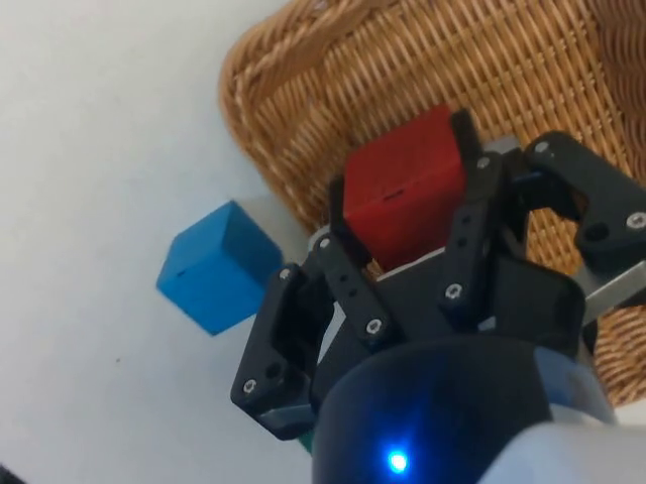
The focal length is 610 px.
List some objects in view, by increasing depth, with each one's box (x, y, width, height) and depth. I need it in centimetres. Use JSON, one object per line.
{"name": "wicker basket", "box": [220, 0, 426, 404], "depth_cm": 30.9}
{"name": "blue cube", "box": [156, 202, 127, 133], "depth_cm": 33.9}

